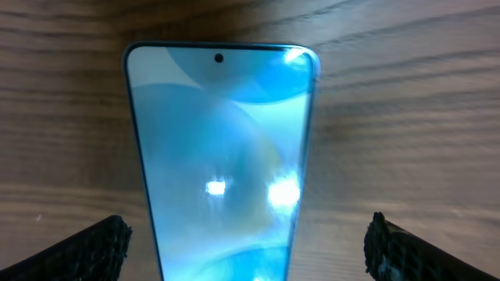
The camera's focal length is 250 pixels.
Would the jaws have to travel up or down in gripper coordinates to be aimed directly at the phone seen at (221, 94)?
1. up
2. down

1

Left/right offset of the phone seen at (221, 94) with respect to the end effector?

left by 0.4 in

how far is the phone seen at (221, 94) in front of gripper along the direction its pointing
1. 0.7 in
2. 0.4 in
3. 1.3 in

3

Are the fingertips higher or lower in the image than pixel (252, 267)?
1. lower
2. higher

2

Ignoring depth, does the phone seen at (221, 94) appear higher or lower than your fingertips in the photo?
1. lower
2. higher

2

